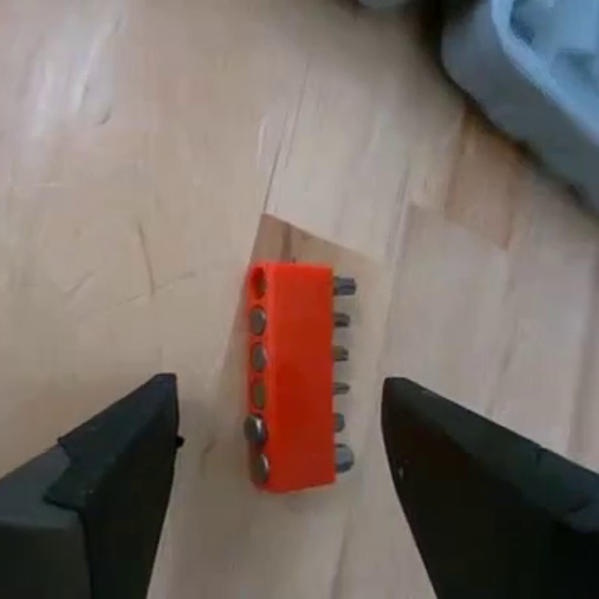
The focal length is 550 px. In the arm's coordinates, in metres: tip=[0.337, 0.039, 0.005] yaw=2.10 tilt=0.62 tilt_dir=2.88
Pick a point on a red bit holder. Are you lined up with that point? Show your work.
Red bit holder: at (294, 375)
Where the gripper would land if it went straight down: (274, 398)
Error right in the image ≈ 0.005 m
Error up in the image ≈ 0.004 m
Image right, in the arm's axes = (cos(yaw), sin(yaw)) = (cos(2.10), sin(2.10)) = (-0.505, 0.863)
Image up, in the arm's axes = (-sin(yaw), cos(yaw)) = (-0.863, -0.505)
Move = error right * image right + error up * image up = 0.005 * (-0.505, 0.863) + 0.004 * (-0.863, -0.505) = (-0.006, 0.002) m
Target = tip + move = (0.337, 0.039) + (-0.006, 0.002) = (0.331, 0.041) m
Distance to move = sqrt((-0.006)^2 + 0.002^2) = 0.006 m
Lined up (within 0.02 m)? 0.006 < 0.02, so yes
